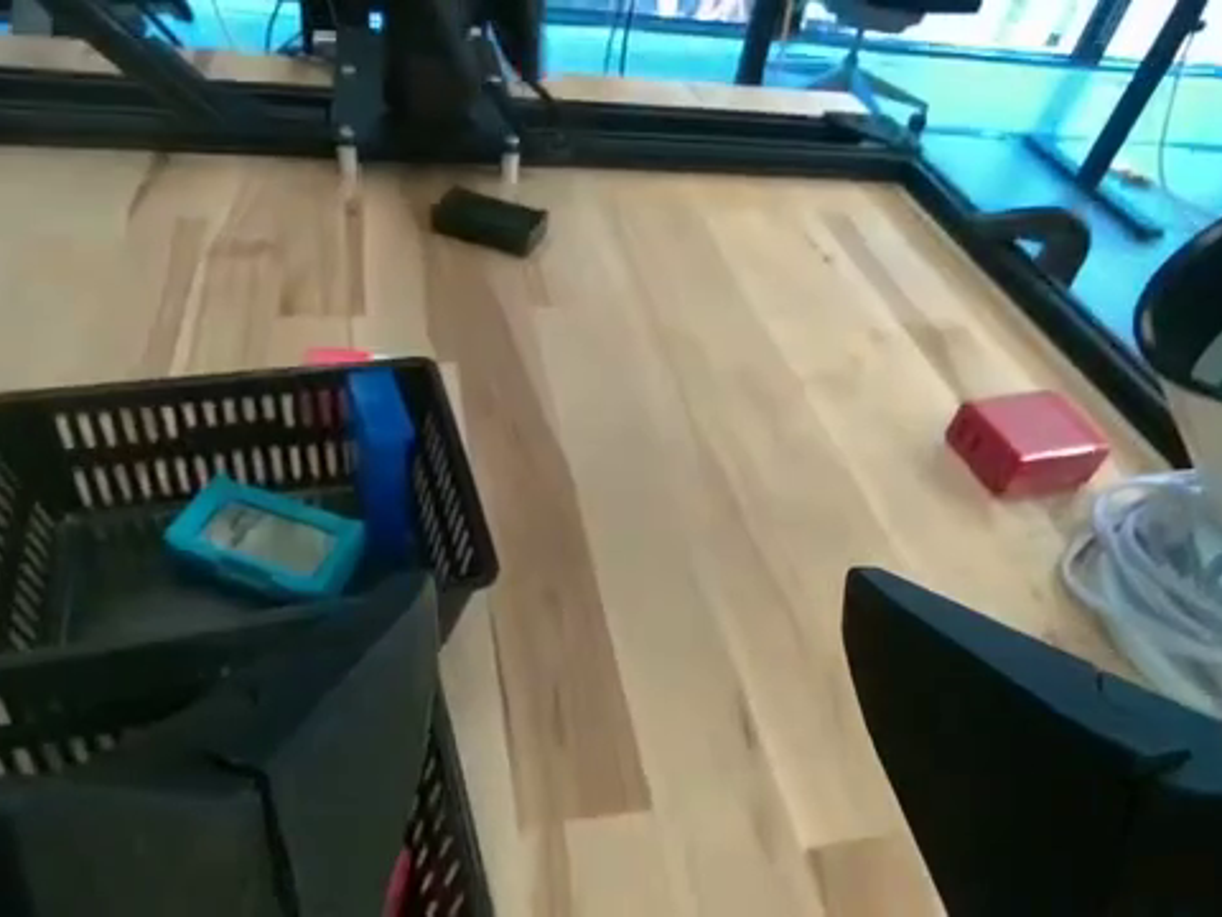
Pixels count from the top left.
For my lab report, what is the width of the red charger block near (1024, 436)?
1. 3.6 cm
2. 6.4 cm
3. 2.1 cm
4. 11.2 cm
2
